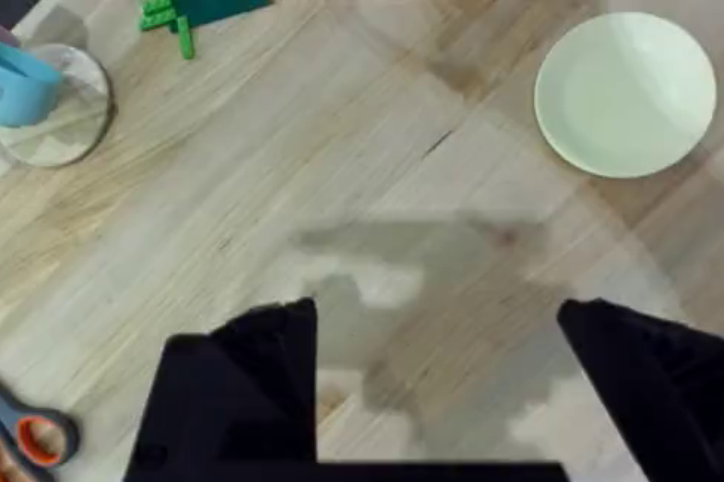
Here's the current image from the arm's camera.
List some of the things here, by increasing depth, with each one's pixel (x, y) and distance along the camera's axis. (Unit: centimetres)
1. pale green plate: [626, 94]; 37.0 cm
2. green plastic block: [184, 31]; 41.9 cm
3. green plastic block: [152, 21]; 42.3 cm

